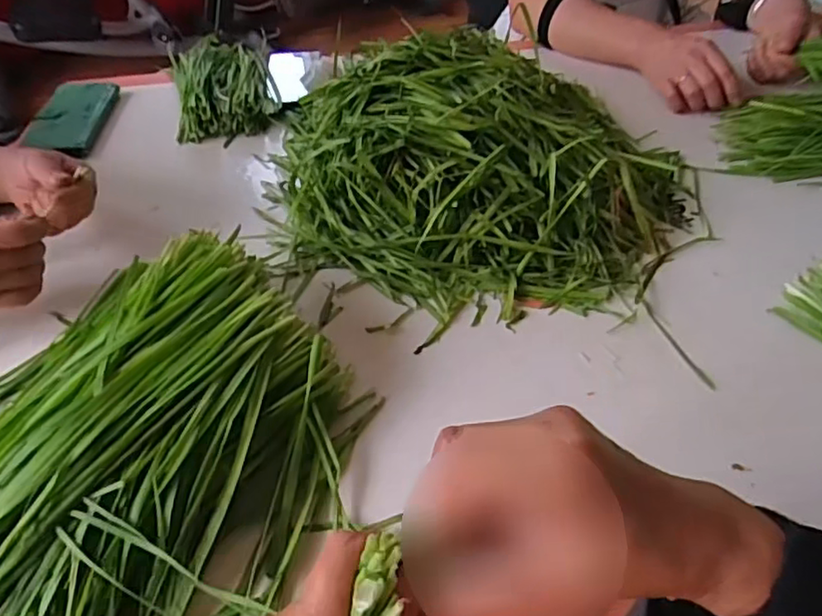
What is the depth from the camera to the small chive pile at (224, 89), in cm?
82.9
